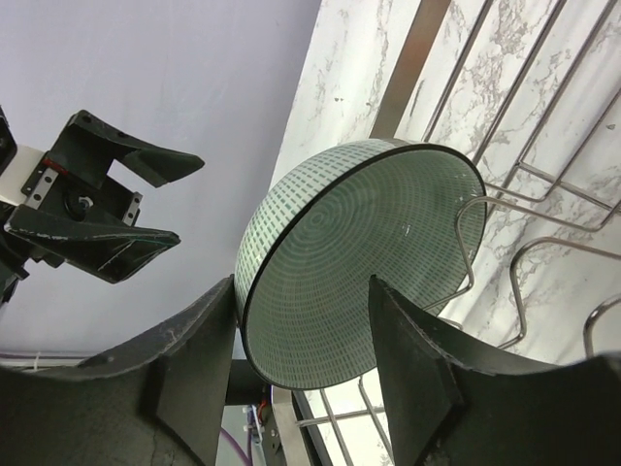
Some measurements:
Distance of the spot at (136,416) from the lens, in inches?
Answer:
2.4 inches from the camera.
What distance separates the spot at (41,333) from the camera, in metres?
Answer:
The depth is 0.753 metres.
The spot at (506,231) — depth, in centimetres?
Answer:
Approximately 23.7 centimetres.
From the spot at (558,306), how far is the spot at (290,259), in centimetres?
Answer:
14.8 centimetres or so.
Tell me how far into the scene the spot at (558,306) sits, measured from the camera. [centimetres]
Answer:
The camera is 20.2 centimetres from the spot at (558,306).
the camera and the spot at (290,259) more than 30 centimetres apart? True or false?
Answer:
false
